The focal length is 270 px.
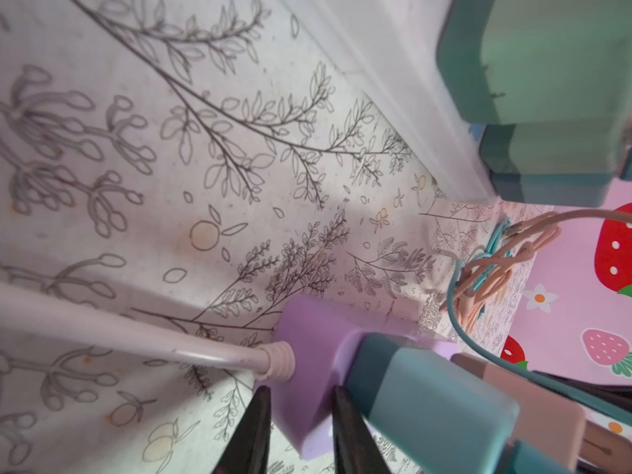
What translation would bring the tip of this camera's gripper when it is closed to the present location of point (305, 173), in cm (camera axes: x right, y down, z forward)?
(0.0, -7.5, 0.4)

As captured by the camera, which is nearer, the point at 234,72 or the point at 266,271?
the point at 234,72

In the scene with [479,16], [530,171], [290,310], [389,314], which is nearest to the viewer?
[479,16]

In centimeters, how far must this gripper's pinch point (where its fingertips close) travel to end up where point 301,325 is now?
2.3

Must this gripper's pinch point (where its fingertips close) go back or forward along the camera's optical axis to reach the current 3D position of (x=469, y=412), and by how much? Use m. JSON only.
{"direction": "back", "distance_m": 0.023}

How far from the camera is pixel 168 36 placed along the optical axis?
0.199 feet

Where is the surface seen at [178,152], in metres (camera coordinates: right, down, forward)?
(-0.036, -0.020, 0.067)

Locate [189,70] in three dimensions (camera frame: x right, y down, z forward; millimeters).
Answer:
(-31, -38, 65)

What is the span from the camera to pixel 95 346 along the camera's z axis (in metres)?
0.06

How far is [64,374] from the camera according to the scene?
60 millimetres

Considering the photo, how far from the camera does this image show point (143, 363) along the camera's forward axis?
0.07m

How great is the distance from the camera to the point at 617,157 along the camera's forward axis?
10.7cm

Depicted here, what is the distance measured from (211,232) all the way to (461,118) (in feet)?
0.34

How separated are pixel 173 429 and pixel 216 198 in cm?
7.3

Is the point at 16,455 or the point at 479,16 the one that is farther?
the point at 479,16

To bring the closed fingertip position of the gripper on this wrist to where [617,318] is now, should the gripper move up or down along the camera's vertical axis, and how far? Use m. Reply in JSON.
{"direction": "down", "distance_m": 0.101}

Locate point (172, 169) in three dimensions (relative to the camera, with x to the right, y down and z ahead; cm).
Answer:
(-3.7, -1.6, 6.7)

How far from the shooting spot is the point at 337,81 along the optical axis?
0.321 feet

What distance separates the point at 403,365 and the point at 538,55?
0.09 metres

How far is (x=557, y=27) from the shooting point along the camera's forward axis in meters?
0.07

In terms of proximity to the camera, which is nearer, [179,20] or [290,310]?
[179,20]

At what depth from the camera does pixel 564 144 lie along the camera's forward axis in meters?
0.11

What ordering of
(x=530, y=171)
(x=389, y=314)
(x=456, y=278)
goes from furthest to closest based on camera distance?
(x=456, y=278), (x=389, y=314), (x=530, y=171)

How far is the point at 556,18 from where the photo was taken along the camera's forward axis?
0.218 feet

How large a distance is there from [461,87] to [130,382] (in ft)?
0.44

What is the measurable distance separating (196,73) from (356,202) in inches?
3.02

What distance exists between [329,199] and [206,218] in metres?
0.05
